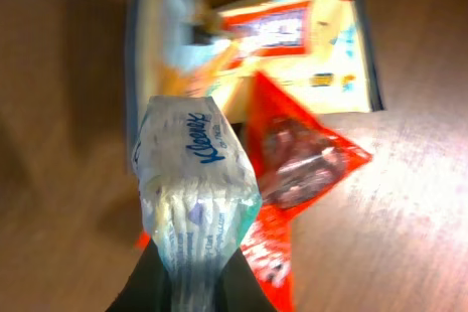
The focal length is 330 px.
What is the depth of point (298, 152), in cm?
21.9
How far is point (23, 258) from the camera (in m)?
0.24
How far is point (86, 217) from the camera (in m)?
0.25
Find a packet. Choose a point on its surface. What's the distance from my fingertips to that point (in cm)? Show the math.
Where the fingertips would meet: pixel (191, 249), depth ≈ 9.5 cm
Packet: pixel (200, 199), depth ≈ 7.0 cm
Forward = object depth - fingertip depth = 7.0 - 9.5 = -2.5 cm
Right of the fingertips ≈ 0.2 cm
Down from the fingertips ≈ -2.0 cm
Total distance = sqrt(forward^2 + right^2 + down^2) = sqrt((-2.5)^2 + 0.2^2 + (-2.0)^2) = 3.2 cm
